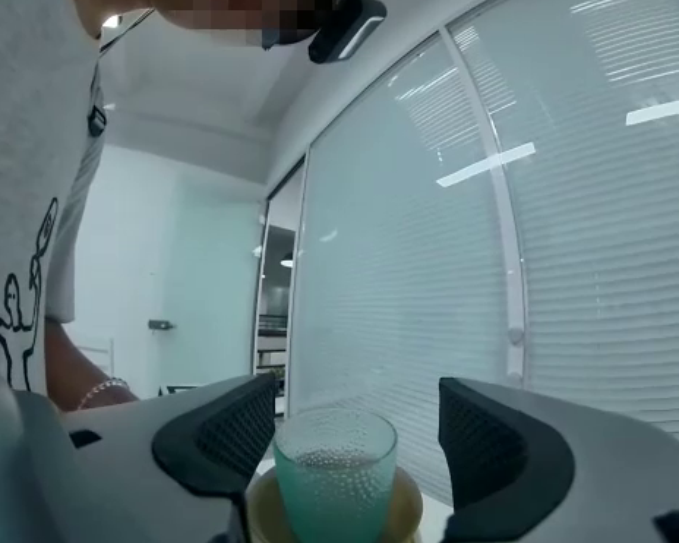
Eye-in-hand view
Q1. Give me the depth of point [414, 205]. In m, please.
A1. About 0.673 metres

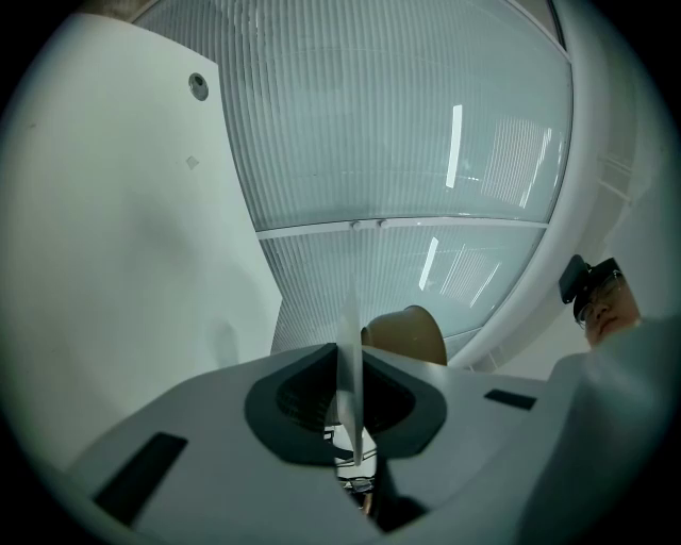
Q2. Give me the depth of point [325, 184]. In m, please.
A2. About 0.474 metres

